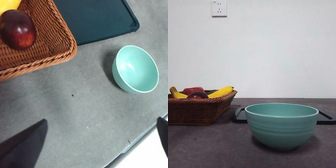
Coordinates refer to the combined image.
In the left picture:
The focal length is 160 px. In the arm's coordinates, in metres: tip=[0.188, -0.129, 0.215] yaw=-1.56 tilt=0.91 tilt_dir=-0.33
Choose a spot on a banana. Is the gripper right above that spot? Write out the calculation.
Banana: at (0, 8)
Spot straight below the gripper: (60, 148)
Error right in the picture ≈ -0.140 m
Error up in the picture ≈ 0.215 m
Picture right, in the arm's axes = (cos(yaw), sin(yaw)) = (cos(-1.56), sin(-1.56)) = (0.011, -1.000)
Picture up, in the arm's axes = (-sin(yaw), cos(yaw)) = (1.000, 0.011)
Move = error right * picture right + error up * picture up = -0.140 * (0.011, -1.000) + 0.215 * (1.000, 0.011) = (0.213, 0.142) m
Goal = tip + move = (0.188, -0.129) + (0.213, 0.142) = (0.401, 0.013) m
Length of the move = sqrt(0.213^2 + 0.142^2) = 0.256 m
Lined up (within 0.02 m)? 0.256 >= 0.02, so no
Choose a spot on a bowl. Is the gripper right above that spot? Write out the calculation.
Bowl: at (137, 69)
Spot straight below the gripper: (60, 148)
Error right in the picture ≈ 0.176 m
Error up in the picture ≈ 0.199 m
Picture right, in the arm's axes = (cos(yaw), sin(yaw)) = (cos(-1.56), sin(-1.56)) = (0.011, -1.000)
Picture up, in the arm's axes = (-sin(yaw), cos(yaw)) = (1.000, 0.011)
Move = error right * picture right + error up * picture up = 0.176 * (0.011, -1.000) + 0.199 * (1.000, 0.011) = (0.201, -0.174) m
Goal = tip + move = (0.188, -0.129) + (0.201, -0.174) = (0.389, -0.303) m
Length of the move = sqrt(0.201^2 + (-0.174)^2) = 0.266 m
Lined up (within 0.02 m)? 0.266 >= 0.02, so no
